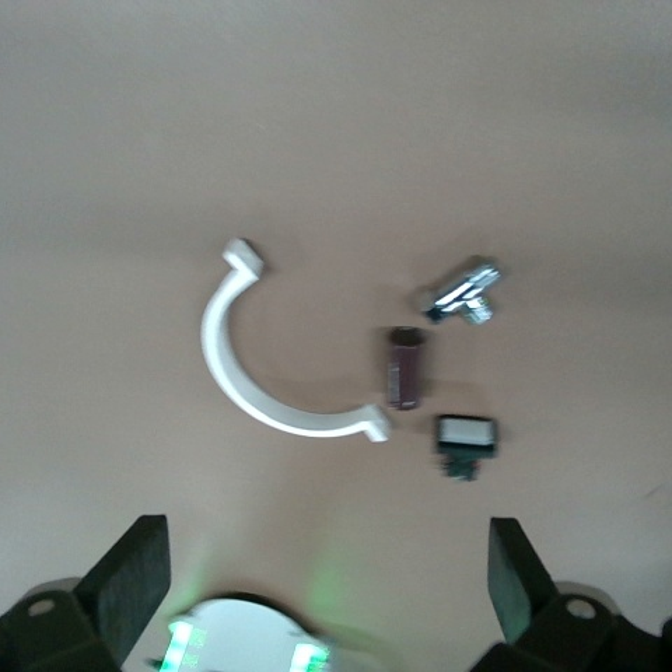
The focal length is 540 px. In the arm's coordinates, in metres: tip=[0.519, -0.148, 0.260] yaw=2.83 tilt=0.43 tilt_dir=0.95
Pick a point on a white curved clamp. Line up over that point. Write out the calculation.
White curved clamp: at (294, 420)
Where the gripper would land: (395, 254)
Error right in the picture ≈ -0.086 m
Error up in the picture ≈ -0.148 m
Picture right, in the arm's axes = (cos(yaw), sin(yaw)) = (cos(2.83), sin(2.83)) = (-0.952, 0.307)
Picture up, in the arm's axes = (-sin(yaw), cos(yaw)) = (-0.307, -0.952)
Move = error right · picture right + error up · picture up = -0.086 · (-0.952, 0.307) + (-0.148) · (-0.307, -0.952) = (0.127, 0.114) m
New position = tip + move = (0.519, -0.148) + (0.127, 0.114) = (0.646, -0.034) m
Length of the move = √(0.127² + 0.114²) = 0.171 m
Lined up already (within 0.02 m)? 0.171 ≥ 0.02, so no
